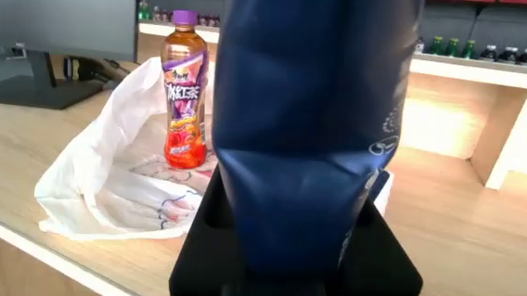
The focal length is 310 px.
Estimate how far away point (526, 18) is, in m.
1.507
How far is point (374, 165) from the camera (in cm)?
5.6
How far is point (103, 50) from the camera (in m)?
0.672
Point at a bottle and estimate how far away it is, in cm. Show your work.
Pixel: (184, 54)
Edge pixels: (184, 10), (184, 168)
Size in pixels = 168 − 10 = 158 px
Actual size ≈ 21.6 cm
Distance from the camera = focal length × actual size / size in pixels = 310 × 21.6 / 158 = 42.4 cm
